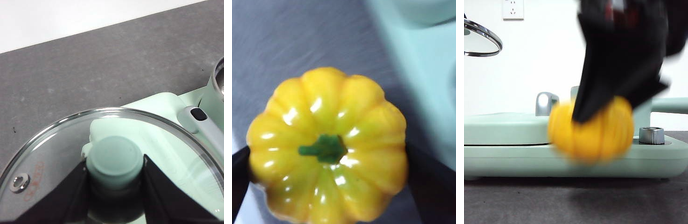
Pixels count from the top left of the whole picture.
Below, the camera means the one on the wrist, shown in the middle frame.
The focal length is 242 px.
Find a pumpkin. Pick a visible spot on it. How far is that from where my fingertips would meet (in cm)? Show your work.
Where the fingertips would meet: at (329, 152), depth ~ 12.3 cm
Pumpkin: at (328, 146), depth ~ 9.6 cm
Ahead = object depth - fingertip depth = 9.6 - 12.3 = -2.7 cm
Right of the fingertips ~ -0.1 cm
Down from the fingertips ~ -0.9 cm
Total distance = sqrt(ahead**2 + right**2 + down**2) = sqrt((-2.7)**2 + (-0.1)**2 + (-0.9)**2) = 2.8 cm
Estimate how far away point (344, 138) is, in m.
0.098
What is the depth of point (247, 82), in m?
0.219
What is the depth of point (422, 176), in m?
0.097
